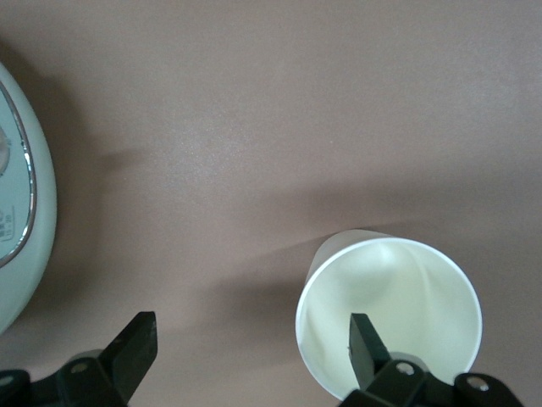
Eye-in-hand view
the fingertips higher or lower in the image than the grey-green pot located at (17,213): lower
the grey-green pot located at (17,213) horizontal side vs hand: left
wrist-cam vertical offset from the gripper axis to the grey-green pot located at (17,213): 5.9 centimeters up
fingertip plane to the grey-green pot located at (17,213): 0.8 centimeters
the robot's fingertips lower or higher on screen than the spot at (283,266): lower
